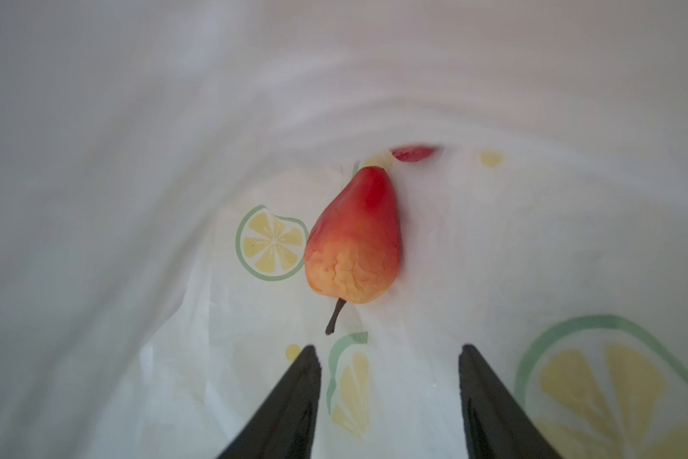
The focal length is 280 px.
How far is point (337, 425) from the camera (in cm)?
15.4
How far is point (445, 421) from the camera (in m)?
0.12
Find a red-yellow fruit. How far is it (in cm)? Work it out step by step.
Location: (352, 243)
Edges: (316, 222), (400, 244)
Size in the image = √((400 − 316)² + (244 − 222)²) = 87 px
Actual size ≈ 4.6 cm
Distance = focal length × actual size ÷ size in the image = 280 × 4.6 ÷ 87 = 14.8 cm
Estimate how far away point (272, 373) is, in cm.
19.1
